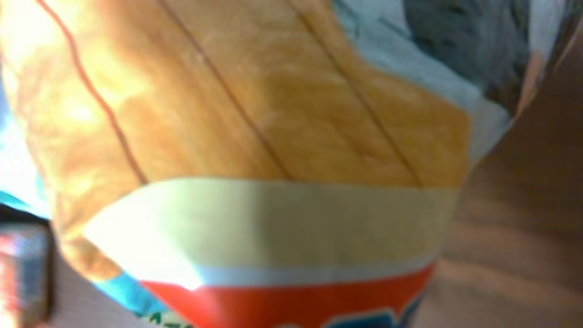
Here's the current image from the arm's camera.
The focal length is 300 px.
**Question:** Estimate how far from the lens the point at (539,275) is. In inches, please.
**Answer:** About 7.3 inches.

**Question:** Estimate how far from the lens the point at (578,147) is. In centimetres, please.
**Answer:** Roughly 18.5 centimetres from the viewpoint.

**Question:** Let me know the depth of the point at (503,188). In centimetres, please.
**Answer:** That's 18.7 centimetres.

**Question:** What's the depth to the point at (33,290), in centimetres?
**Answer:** It's about 18.9 centimetres away.

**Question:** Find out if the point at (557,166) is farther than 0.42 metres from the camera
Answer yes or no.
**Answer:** no

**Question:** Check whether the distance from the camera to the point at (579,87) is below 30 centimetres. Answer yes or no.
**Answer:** yes

